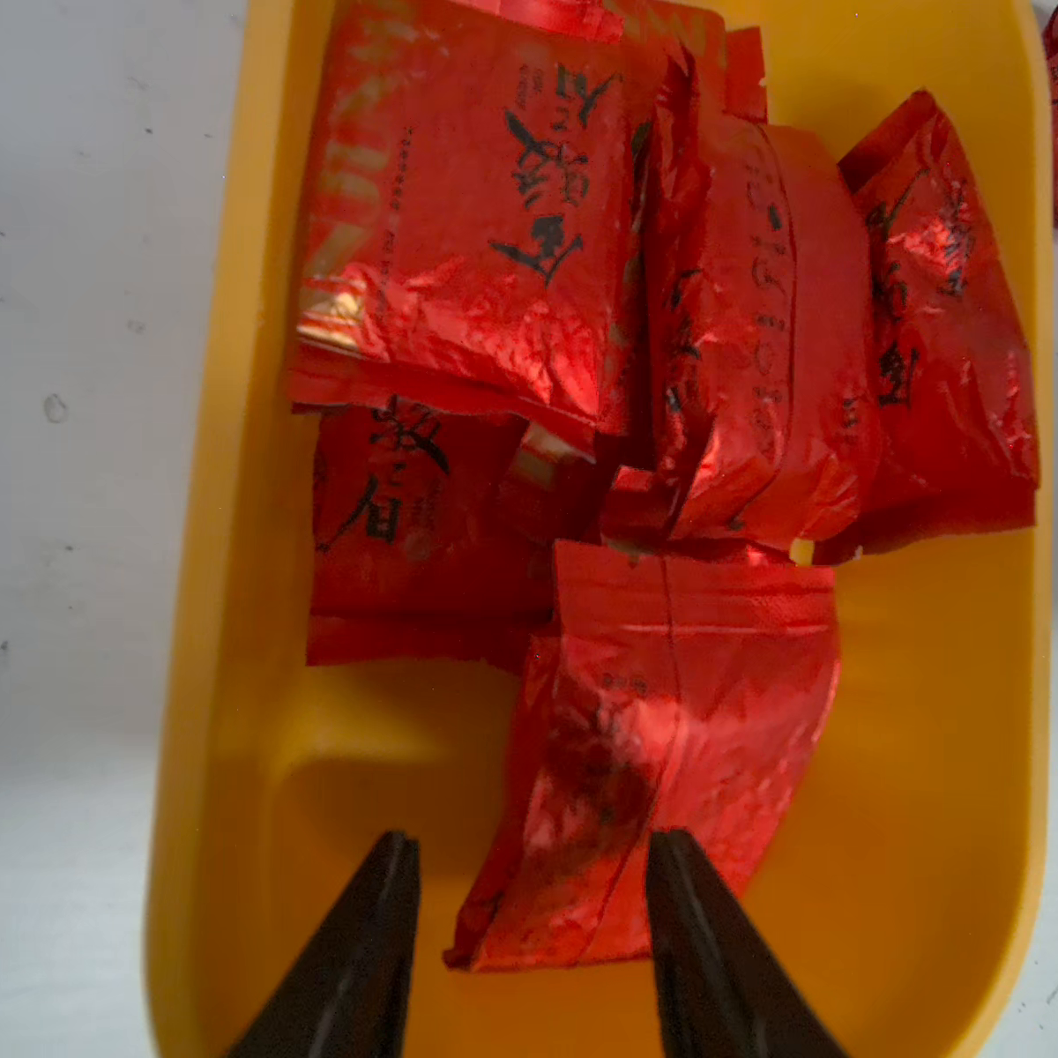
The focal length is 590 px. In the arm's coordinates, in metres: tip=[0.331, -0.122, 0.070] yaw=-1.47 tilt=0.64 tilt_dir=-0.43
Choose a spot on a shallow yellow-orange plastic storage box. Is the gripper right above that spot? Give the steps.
Shallow yellow-orange plastic storage box: at (303, 758)
Spot straight below the gripper: (531, 844)
Offset right in the image ≈ -0.036 m
Offset up in the image ≈ 0.002 m
Image right, in the arm's axes = (cos(yaw), sin(yaw)) = (cos(-1.47), sin(-1.47)) = (0.101, -0.995)
Image up, in the arm's axes = (-sin(yaw), cos(yaw)) = (0.995, 0.101)
Move = offset right · image right + offset up · image up = -0.036 · (0.101, -0.995) + 0.002 · (0.995, 0.101) = (-0.002, 0.036) m
New position = tip + move = (0.331, -0.122) + (-0.002, 0.036) = (0.329, -0.086) m
Distance to move = √((-0.002)² + 0.036²) = 0.036 m
Lined up (within 0.02 m)? 0.036 ≥ 0.02, so no
